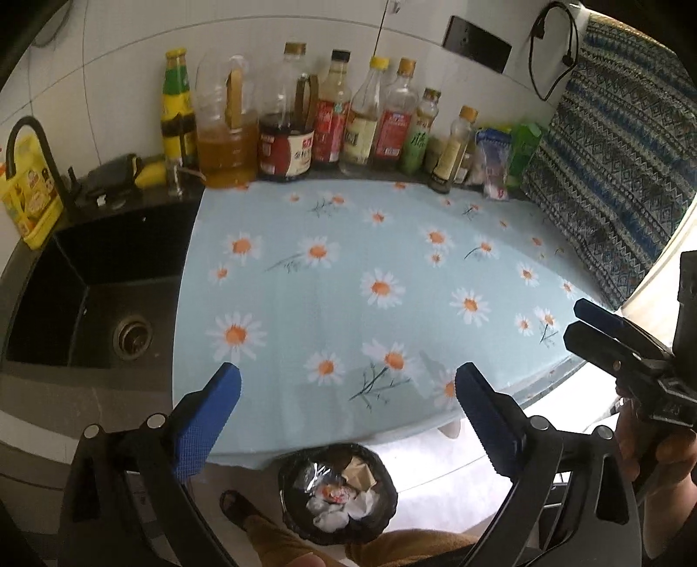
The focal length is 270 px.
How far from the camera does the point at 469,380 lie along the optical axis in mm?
97

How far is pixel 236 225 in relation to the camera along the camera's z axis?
367mm

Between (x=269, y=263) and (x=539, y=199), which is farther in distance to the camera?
(x=539, y=199)

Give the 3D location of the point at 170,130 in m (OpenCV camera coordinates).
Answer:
(-0.309, -0.278, 0.324)

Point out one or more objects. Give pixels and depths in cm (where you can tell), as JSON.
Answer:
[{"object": "patterned fabric", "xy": [617, 174]}, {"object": "daisy-print cloth", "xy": [370, 284], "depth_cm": 34.2}, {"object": "black-lined trash bin", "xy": [337, 494], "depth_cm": 47.3}, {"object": "black sink", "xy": [87, 287]}]

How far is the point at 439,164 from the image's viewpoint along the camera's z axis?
0.486 m

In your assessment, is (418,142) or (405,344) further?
(418,142)

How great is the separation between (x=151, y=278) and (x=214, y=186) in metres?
0.265

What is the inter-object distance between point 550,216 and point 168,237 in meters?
0.955

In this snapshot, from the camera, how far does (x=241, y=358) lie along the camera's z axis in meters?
0.255

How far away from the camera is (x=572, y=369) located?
1.718 feet

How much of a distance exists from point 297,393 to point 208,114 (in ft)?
1.394

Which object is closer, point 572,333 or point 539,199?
point 572,333

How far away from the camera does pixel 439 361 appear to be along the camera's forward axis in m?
0.292

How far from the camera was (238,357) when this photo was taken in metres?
0.254

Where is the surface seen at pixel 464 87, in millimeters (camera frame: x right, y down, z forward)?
(255, -455, 430)

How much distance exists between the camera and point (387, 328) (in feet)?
1.007

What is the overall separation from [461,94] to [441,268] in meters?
0.428
